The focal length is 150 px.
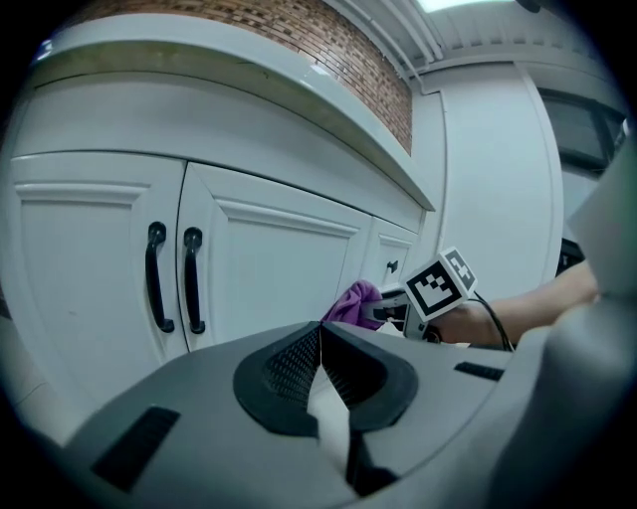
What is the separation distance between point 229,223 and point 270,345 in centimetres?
12.6

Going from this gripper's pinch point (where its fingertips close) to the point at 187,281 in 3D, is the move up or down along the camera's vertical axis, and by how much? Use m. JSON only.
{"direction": "up", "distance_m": 0.025}

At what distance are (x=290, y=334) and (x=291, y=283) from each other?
12.5 centimetres

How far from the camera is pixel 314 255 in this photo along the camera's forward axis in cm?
21.9

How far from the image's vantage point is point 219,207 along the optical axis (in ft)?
0.430

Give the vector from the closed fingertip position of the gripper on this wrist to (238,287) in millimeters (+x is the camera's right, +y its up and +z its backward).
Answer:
(-104, 9, -53)

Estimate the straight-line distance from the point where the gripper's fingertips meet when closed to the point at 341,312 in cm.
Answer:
16.9

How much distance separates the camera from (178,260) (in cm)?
11.7

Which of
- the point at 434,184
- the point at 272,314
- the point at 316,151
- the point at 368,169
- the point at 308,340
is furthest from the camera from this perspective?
the point at 434,184

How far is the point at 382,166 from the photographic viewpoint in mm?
248

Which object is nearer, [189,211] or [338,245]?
[189,211]

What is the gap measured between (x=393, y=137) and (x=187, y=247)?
0.327 meters

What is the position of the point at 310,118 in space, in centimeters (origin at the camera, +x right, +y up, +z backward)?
(-1.1, 16.6, -15.3)

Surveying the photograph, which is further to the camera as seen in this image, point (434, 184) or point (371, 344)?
point (434, 184)

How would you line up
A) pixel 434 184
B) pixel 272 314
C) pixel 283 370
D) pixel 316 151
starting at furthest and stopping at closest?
pixel 434 184 > pixel 272 314 > pixel 316 151 > pixel 283 370

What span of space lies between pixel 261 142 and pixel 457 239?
4.534ft

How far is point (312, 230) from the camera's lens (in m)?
0.205

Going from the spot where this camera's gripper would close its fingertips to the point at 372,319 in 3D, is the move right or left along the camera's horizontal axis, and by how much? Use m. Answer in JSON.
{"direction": "right", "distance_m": 0.086}

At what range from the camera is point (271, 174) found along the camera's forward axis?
15.3 cm

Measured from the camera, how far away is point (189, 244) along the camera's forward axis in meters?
0.114

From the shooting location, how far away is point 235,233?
0.149 m

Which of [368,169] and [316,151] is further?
[368,169]

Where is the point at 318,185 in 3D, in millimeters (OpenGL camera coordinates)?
(0, 88, -193)

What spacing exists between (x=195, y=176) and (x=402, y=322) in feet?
1.057

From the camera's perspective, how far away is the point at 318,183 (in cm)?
19.2

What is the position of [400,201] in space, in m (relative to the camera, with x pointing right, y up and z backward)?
(0.201, 0.121, -0.333)

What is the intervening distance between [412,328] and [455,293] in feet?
0.243
